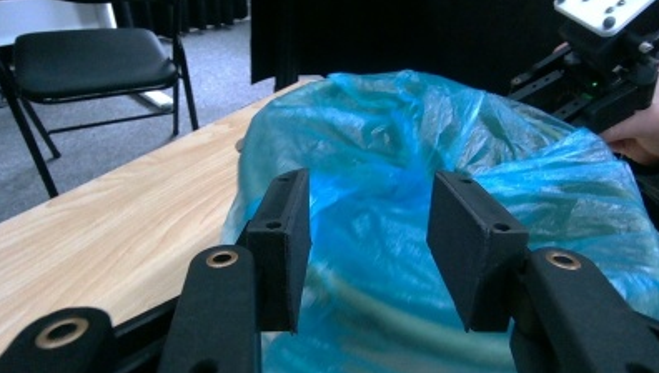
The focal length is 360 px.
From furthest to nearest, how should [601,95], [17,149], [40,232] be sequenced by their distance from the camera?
[17,149] > [40,232] > [601,95]

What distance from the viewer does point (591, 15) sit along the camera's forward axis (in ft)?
0.75

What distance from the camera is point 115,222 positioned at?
0.39 m

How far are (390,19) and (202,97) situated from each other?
0.98 meters

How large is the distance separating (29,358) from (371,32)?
4.965 feet

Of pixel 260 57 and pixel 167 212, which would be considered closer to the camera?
pixel 167 212

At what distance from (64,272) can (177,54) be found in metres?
0.89

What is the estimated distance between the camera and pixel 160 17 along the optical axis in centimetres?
212.0

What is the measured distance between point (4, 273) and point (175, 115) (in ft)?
3.84

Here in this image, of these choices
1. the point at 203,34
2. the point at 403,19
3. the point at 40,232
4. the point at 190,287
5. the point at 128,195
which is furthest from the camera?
the point at 203,34

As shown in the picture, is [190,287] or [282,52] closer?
[190,287]

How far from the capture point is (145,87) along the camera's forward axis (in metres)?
1.00

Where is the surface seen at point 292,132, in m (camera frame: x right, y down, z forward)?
(-0.020, -0.029, 0.194)

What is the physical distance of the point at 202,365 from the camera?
4.9 cm

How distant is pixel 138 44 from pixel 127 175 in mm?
871

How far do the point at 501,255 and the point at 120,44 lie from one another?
1.31 meters

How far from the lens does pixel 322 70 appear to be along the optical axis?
1.67 meters

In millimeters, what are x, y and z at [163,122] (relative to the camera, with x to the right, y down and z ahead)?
(-710, -275, 1557)

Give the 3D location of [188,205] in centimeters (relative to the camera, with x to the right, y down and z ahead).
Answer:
(-16.1, 2.2, 41.7)

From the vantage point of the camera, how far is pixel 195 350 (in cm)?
5.0

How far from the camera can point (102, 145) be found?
140.0cm

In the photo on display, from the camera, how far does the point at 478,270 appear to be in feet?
0.25

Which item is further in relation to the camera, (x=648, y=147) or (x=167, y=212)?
(x=167, y=212)
